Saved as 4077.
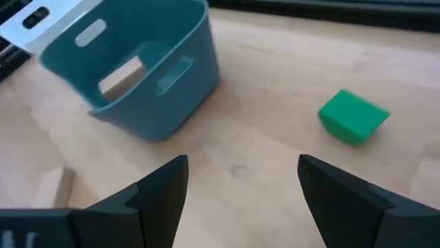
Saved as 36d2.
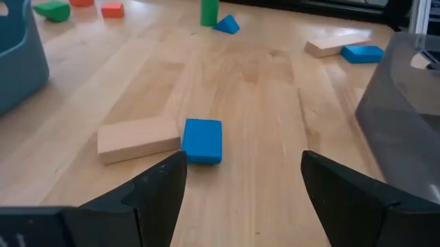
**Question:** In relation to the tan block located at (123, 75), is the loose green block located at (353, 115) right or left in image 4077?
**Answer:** right

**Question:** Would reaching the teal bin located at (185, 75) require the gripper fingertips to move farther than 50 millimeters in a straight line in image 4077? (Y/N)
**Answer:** Y

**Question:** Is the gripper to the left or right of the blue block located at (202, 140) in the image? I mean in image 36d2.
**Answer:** right

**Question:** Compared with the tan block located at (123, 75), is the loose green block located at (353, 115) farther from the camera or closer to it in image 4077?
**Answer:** closer

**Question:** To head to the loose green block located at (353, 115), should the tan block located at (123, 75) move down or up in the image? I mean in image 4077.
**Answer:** down

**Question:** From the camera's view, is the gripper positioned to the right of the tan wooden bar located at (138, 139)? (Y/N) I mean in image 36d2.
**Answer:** Y

